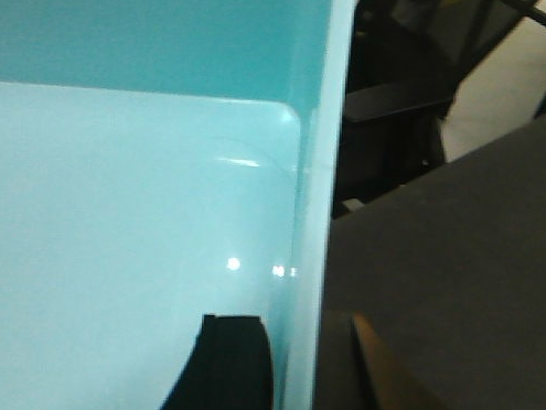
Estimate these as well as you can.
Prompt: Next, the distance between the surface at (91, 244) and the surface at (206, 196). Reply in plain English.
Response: The direct distance between the surface at (91, 244) and the surface at (206, 196) works out to 0.046 metres.

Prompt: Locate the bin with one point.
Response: (68, 234)

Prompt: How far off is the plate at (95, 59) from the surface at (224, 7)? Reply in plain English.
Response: I don't see a plate.

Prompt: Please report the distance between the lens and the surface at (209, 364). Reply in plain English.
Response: The z-distance from the camera to the surface at (209, 364) is 0.093 metres.

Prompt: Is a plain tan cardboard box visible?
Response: no

